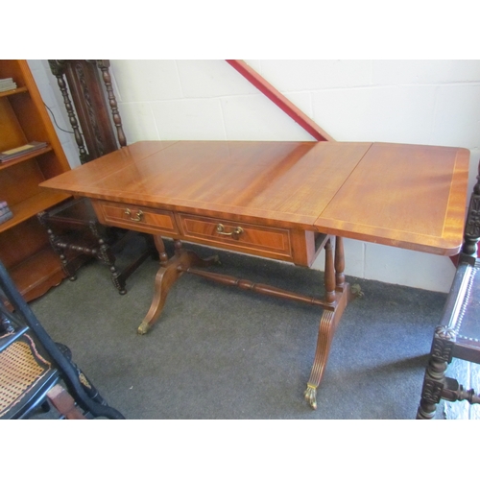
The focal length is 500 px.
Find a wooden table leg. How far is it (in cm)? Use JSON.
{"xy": [329, 316], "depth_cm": 174.4}
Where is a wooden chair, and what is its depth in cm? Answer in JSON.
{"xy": [91, 146], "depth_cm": 231.4}
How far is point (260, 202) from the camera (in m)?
1.468
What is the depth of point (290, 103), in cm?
188.3
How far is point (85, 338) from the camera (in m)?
2.086
